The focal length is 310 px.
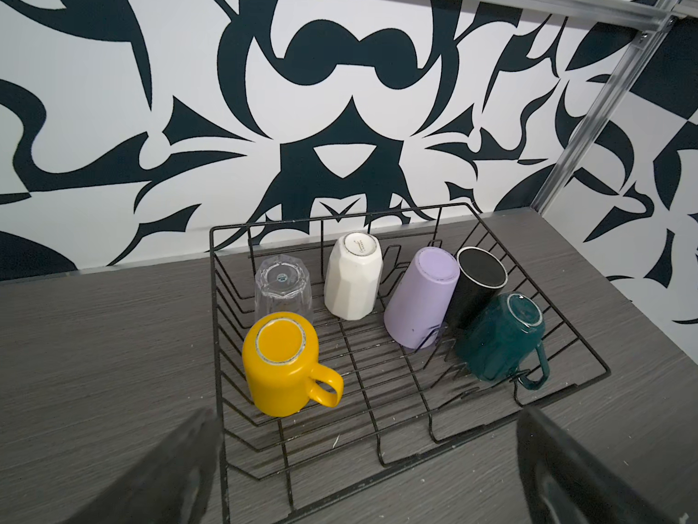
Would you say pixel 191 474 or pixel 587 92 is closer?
pixel 191 474

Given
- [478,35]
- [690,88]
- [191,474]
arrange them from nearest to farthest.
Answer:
[191,474] < [478,35] < [690,88]

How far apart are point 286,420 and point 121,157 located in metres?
0.390

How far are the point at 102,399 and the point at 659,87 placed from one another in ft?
3.587

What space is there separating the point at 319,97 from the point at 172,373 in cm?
41.7

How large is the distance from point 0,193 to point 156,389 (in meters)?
0.300

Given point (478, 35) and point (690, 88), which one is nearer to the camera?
point (478, 35)

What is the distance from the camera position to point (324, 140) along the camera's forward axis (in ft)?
1.696

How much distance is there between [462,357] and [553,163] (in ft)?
2.083

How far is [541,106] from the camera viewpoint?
0.648 m

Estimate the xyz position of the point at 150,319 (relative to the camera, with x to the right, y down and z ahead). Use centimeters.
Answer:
(-28.2, 7.6, 45.5)

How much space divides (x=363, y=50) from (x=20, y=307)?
57.8cm

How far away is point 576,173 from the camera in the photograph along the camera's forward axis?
0.795 meters

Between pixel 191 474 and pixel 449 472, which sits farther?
pixel 449 472

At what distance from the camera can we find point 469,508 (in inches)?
14.21

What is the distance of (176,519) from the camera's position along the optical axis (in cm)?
8.3

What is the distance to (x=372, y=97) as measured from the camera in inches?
19.74

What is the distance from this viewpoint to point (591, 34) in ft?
1.853

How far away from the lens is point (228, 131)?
450mm

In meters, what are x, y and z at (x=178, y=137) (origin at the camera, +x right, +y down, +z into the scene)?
(-0.234, -0.162, 0.432)

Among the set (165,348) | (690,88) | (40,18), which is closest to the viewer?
(40,18)

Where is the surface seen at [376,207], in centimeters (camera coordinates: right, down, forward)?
(6.2, -11.1, 66.3)

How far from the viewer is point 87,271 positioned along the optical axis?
50.1 centimetres
